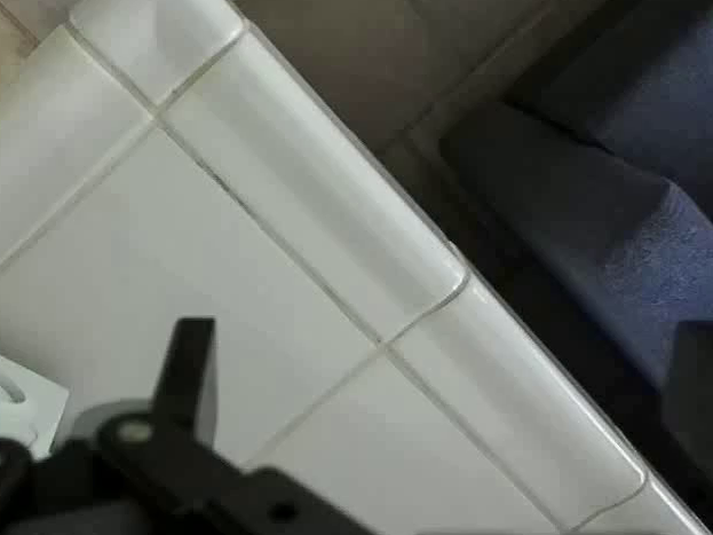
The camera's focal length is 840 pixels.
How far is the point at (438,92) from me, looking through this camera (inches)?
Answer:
50.7
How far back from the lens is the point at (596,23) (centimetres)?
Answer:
113.2
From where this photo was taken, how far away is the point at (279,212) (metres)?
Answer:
0.378
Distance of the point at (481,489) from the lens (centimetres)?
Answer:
44.4
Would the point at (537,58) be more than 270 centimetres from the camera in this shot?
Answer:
No
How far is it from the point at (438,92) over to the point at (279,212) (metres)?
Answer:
0.955
